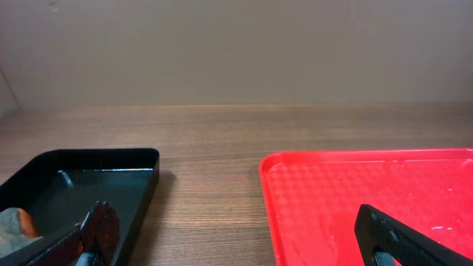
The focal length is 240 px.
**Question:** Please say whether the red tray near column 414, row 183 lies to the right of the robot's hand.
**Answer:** yes

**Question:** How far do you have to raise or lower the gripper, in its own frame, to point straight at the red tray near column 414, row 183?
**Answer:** down 6.0 in

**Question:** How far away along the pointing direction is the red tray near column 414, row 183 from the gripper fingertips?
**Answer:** 8.6 in

